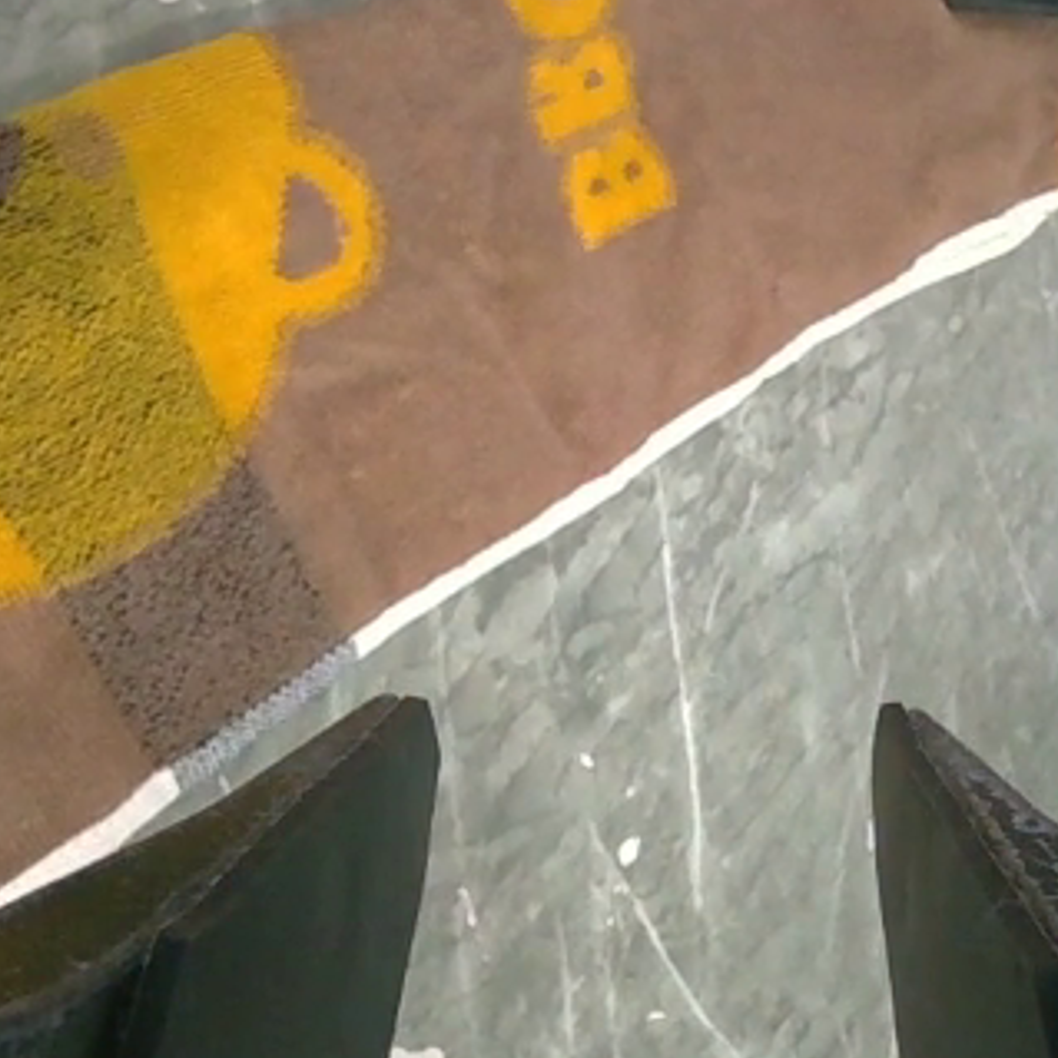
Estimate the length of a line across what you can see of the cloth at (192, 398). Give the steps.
True span ≈ 12.3 cm
Edges: (96, 80), (283, 699)
Span in pixels = sqrt((283 - 96)^2 + (699 - 80)^2) = 647 px
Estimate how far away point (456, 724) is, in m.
0.335
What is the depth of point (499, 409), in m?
0.333
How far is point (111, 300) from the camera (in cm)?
26.3
